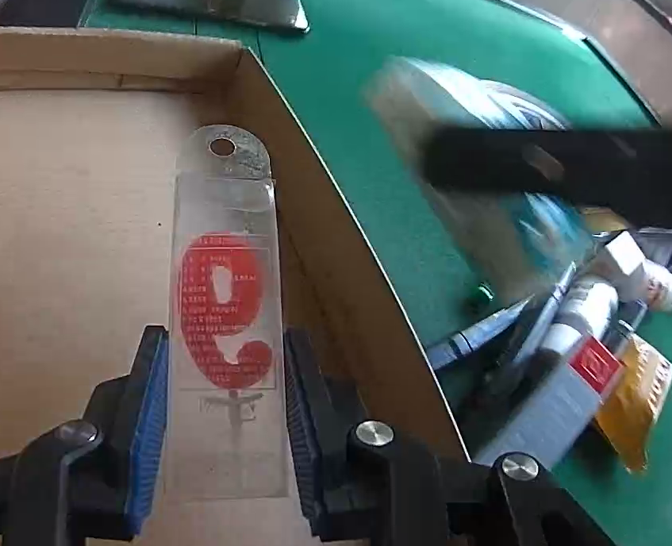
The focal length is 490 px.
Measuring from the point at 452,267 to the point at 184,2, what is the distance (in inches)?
11.06

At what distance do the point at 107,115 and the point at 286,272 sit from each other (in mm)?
124

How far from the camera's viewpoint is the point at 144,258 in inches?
7.53

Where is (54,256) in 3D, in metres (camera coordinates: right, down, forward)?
(-0.112, -0.004, 0.172)

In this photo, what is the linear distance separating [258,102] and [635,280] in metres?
0.25

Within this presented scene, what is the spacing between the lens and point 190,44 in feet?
0.75

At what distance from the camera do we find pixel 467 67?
0.45 metres

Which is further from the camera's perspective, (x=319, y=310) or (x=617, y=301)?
(x=617, y=301)

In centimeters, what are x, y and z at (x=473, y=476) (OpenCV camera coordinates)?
(2.7, 3.8, 8.3)

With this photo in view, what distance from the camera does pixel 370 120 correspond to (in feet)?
1.08

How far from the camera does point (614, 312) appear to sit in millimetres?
261

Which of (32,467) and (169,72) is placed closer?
(32,467)

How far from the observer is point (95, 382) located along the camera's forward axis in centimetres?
15.6

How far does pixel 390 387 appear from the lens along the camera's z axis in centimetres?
18.8

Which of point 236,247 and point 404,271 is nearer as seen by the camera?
point 236,247

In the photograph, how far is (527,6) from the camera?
0.70 metres

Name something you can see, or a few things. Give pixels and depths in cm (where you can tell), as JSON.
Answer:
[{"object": "yellow pouch", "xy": [640, 403]}, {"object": "shallow cardboard box", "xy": [9, 248], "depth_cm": 16.5}, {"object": "green felt table", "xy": [429, 25], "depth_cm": 48.2}]

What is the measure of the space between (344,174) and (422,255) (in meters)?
0.07
